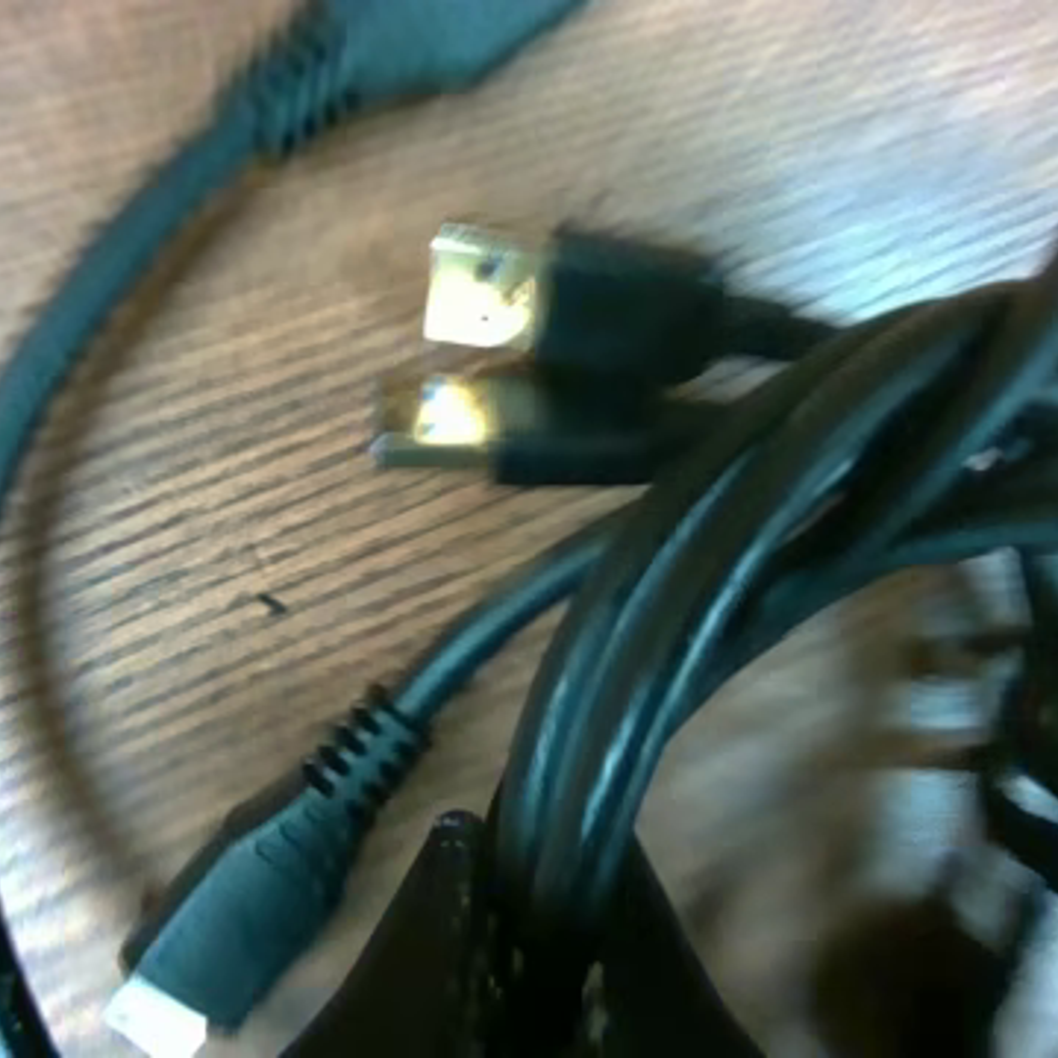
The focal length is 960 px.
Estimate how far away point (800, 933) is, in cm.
12.9
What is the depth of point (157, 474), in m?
0.102
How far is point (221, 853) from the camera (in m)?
0.099
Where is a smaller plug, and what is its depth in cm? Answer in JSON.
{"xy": [236, 921], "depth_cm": 9.9}
